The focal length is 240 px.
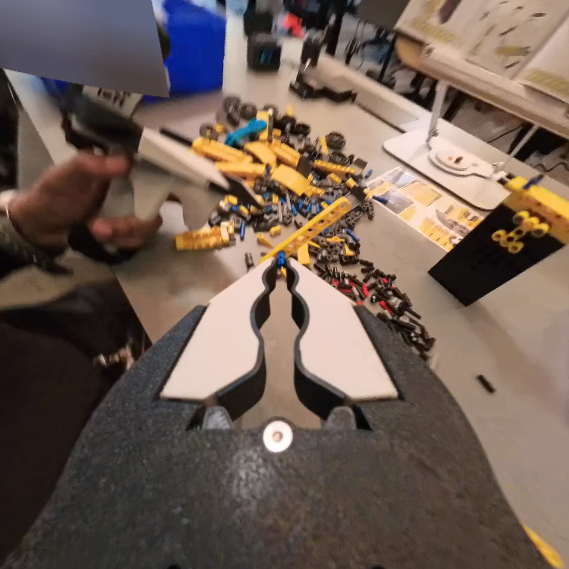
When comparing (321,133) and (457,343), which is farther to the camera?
(321,133)

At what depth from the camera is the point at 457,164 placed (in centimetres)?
44.1

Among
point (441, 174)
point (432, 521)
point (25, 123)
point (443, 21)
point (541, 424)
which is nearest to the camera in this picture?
point (432, 521)

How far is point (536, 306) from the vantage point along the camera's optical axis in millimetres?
291

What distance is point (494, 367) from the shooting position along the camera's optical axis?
23.9 centimetres

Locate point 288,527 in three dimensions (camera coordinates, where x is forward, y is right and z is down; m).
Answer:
(0.040, 0.001, 0.041)

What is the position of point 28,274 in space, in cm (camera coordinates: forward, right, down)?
(89.9, -95.1, -3.8)

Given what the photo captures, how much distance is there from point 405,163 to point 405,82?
304.5 cm

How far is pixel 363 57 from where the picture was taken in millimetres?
3154

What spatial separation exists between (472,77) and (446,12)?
9.7 cm

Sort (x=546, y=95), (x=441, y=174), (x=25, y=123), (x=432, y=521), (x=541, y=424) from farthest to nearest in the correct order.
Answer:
1. (x=25, y=123)
2. (x=441, y=174)
3. (x=546, y=95)
4. (x=541, y=424)
5. (x=432, y=521)

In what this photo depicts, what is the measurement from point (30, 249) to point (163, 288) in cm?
11.2

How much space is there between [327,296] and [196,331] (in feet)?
0.17

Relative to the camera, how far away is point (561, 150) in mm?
2393

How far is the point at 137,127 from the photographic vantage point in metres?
0.15

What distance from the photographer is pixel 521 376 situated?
0.777 ft

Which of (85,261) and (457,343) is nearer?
(457,343)

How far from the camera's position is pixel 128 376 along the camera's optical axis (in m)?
0.07

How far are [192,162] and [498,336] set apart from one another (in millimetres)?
335

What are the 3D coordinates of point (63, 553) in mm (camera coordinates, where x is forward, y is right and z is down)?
(38, -35, 43)

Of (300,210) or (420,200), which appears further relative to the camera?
(420,200)

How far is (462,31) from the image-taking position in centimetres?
31.2

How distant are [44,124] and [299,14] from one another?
307.4cm
